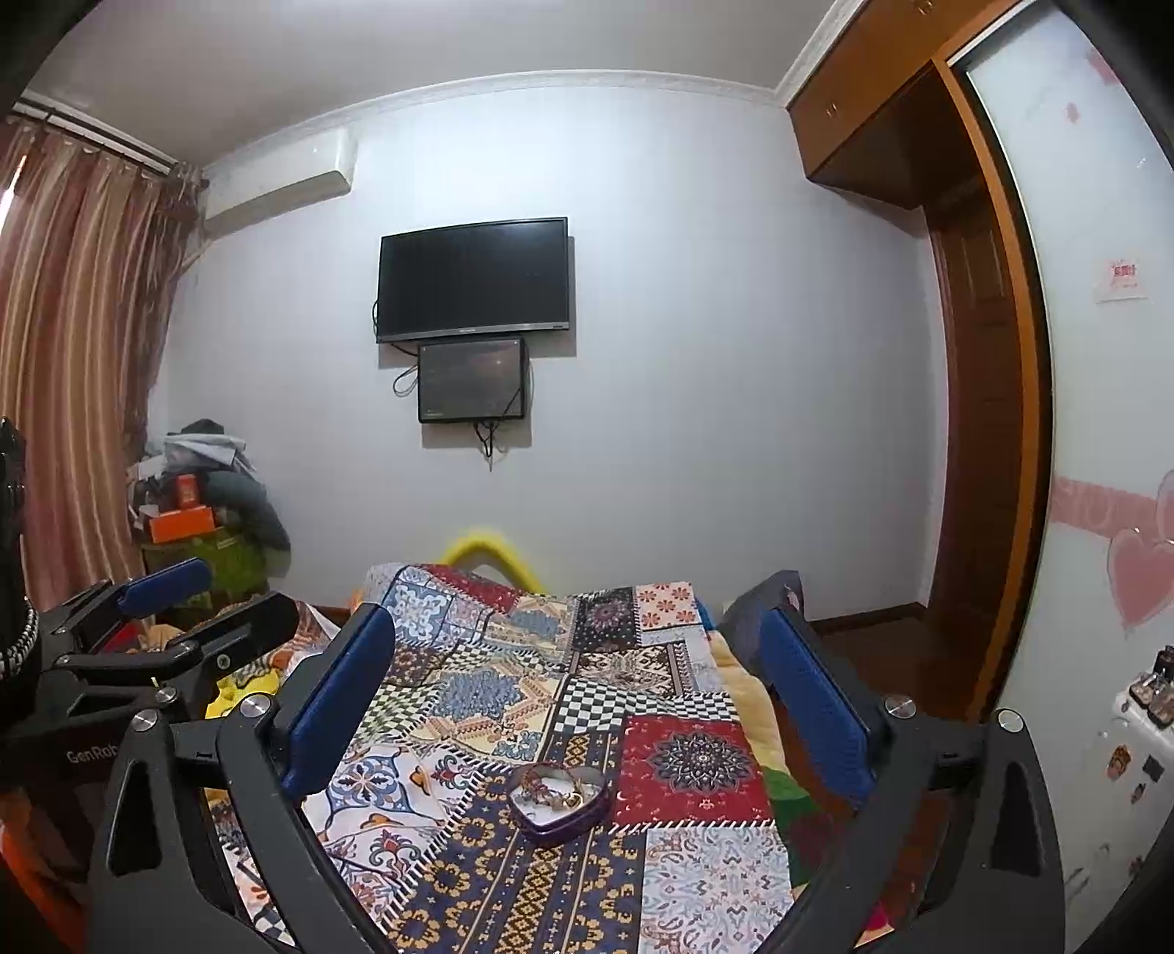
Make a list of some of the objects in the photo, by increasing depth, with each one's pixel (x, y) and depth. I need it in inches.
- patchwork blanket: [707, 841], 11.6 in
- purple heart-shaped box: [544, 825], 12.5 in
- orange box: [186, 486], 48.4 in
- white air conditioner: [259, 188], 53.2 in
- black wall-mounted television: [508, 276], 58.9 in
- dark gray pillow: [740, 624], 60.2 in
- small black monitor: [472, 379], 61.0 in
- yellow curved tube: [491, 544], 66.2 in

